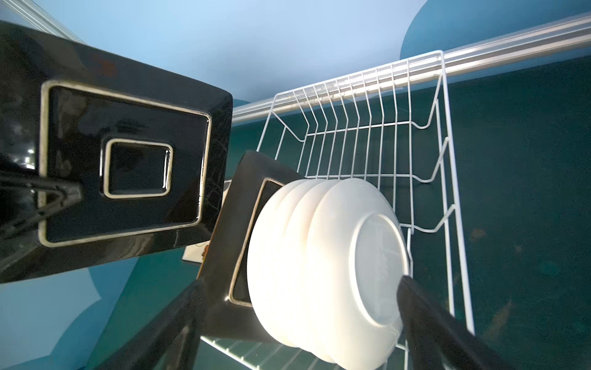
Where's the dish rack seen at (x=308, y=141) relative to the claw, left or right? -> Right
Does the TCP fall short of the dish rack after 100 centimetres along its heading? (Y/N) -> N
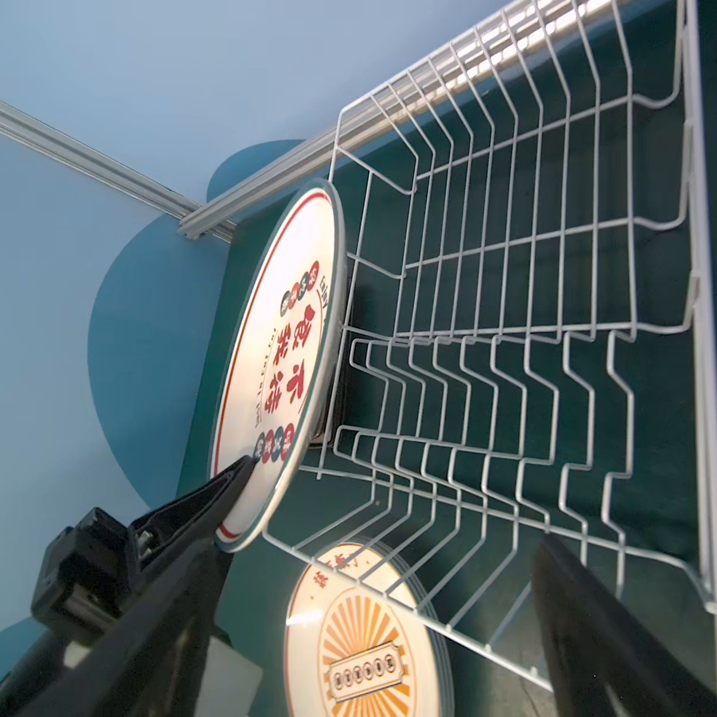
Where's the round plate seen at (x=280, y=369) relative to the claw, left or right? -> Left
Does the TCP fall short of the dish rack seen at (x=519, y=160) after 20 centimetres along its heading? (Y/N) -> Y
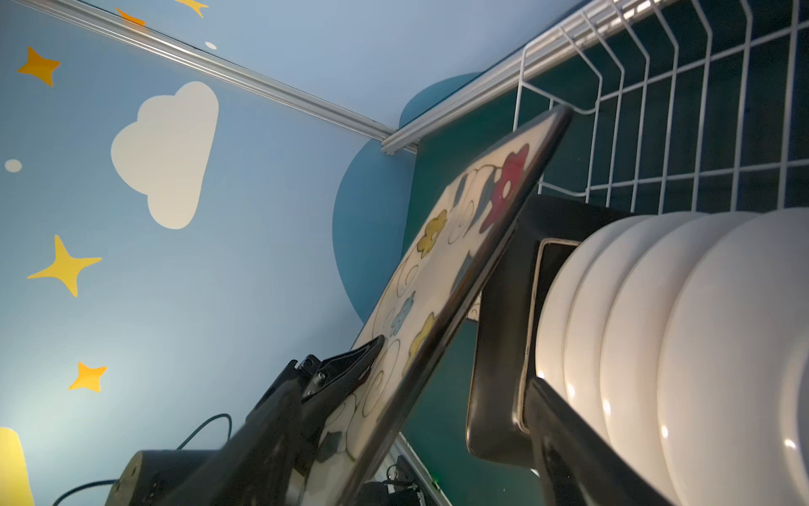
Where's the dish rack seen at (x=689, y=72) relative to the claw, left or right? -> Right
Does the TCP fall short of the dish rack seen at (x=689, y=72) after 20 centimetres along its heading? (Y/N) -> Y
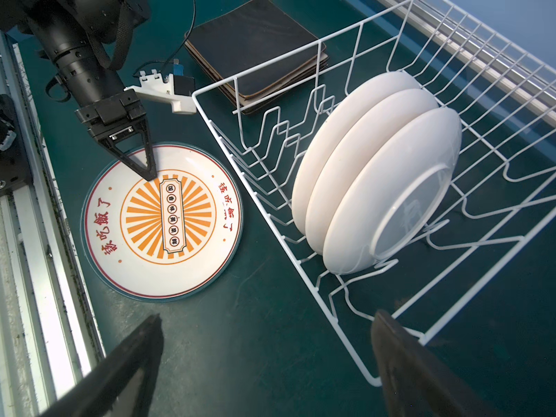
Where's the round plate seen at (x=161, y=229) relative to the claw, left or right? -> Left
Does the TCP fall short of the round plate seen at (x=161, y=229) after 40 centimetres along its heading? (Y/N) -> N
